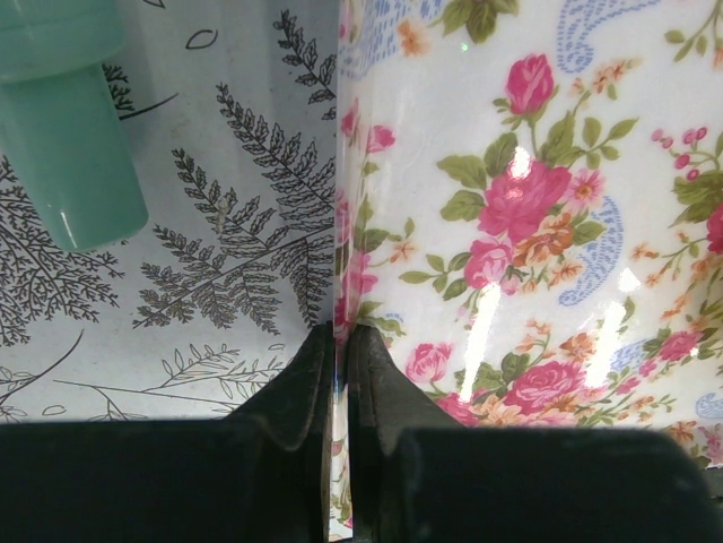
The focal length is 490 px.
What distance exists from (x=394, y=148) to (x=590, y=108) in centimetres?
5.0

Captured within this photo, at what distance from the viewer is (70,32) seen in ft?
0.238

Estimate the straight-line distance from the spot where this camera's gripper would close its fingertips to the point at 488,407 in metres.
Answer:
0.072

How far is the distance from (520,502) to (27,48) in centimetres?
8.5

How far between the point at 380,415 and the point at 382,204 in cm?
6.2

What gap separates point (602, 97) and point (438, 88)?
0.141 feet

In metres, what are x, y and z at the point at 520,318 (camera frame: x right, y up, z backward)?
(0.052, -0.016, -0.161)

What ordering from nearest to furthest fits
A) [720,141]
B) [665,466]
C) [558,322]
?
[665,466] < [720,141] < [558,322]

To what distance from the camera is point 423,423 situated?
2.95 inches

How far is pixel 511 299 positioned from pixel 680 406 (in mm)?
123

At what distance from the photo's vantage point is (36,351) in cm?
13.3

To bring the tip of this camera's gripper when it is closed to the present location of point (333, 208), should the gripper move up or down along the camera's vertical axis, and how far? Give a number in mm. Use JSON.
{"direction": "up", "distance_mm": 37}

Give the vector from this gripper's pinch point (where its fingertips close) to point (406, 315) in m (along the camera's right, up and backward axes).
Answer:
(0.018, 0.007, 0.000)

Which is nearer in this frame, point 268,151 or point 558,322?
point 268,151

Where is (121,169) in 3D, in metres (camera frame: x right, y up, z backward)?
(-0.046, 0.019, -0.091)

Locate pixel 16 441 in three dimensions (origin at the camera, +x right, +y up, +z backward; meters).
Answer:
(-0.023, -0.011, -0.032)

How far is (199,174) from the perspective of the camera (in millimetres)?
114

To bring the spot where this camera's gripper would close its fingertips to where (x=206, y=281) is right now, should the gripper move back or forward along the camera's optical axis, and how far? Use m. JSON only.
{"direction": "back", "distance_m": 0.018}

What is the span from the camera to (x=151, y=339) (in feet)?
0.456

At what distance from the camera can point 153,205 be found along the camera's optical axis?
11.6 cm

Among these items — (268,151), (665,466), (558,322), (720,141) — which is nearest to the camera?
(665,466)

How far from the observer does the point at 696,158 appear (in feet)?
0.447

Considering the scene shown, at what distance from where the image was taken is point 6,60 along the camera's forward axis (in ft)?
0.227

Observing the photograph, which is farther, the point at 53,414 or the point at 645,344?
the point at 645,344

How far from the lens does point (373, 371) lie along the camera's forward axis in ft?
0.330

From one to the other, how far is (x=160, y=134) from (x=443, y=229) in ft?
0.243

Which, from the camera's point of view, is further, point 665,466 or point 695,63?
point 695,63
